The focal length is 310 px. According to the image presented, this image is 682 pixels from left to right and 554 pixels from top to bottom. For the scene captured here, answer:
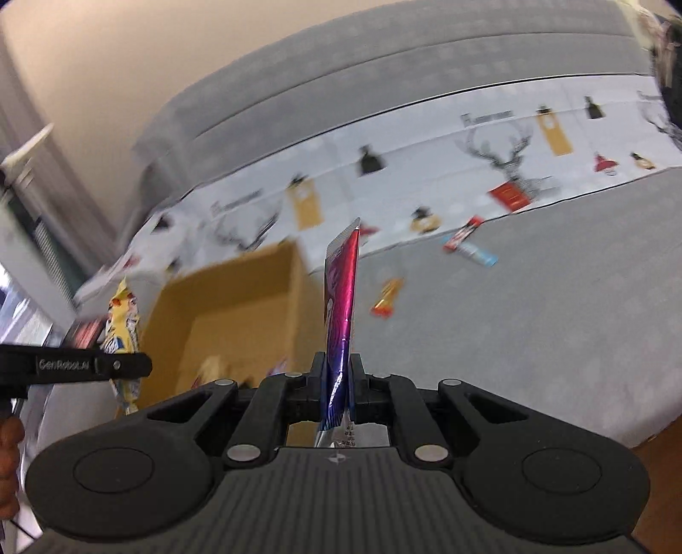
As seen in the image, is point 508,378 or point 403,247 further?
point 403,247

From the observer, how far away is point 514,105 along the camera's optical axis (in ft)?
1.809

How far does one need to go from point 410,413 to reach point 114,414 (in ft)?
1.632

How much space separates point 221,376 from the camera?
450 millimetres

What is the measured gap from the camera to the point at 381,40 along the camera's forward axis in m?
0.540

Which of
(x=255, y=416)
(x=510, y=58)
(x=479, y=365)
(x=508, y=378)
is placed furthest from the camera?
(x=510, y=58)

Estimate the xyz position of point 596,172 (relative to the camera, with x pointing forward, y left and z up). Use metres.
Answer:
(0.497, -0.574, 0.249)

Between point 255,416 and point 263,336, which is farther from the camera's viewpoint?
point 263,336

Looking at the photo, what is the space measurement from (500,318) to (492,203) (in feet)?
0.900

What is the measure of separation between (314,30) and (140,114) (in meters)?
0.580

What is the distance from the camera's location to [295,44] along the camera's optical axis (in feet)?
1.829

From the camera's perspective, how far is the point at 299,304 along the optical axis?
399 millimetres

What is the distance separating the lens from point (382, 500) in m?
0.044

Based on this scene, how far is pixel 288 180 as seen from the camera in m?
0.685

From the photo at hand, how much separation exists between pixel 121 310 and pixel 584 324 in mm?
521

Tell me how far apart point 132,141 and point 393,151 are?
806 millimetres

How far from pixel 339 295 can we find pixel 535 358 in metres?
0.330

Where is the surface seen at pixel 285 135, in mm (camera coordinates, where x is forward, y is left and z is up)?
(647, 113, 330)

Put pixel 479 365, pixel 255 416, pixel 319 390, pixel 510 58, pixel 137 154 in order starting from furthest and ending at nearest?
pixel 137 154 > pixel 510 58 > pixel 479 365 > pixel 319 390 > pixel 255 416

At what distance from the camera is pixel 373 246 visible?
607 mm

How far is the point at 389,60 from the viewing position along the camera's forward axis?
55.8 cm

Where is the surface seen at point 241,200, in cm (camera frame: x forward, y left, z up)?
(70.8, 22.3, 19.7)

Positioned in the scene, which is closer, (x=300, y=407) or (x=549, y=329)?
(x=300, y=407)
